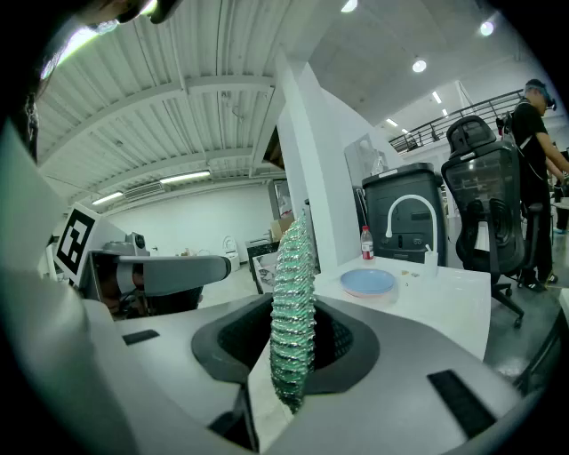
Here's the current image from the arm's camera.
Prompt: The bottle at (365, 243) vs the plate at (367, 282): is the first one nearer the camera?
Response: No

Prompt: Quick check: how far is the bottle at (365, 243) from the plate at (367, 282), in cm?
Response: 22.2cm

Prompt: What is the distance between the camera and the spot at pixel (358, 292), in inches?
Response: 18.8in

